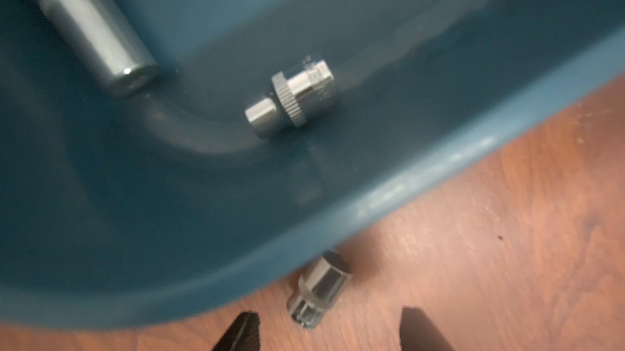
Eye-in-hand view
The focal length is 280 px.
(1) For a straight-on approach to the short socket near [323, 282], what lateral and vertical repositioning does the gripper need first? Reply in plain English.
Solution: I'd say 4 millimetres to the left and 4 millimetres up.
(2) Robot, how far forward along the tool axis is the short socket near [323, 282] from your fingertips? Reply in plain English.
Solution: 9 millimetres or so.
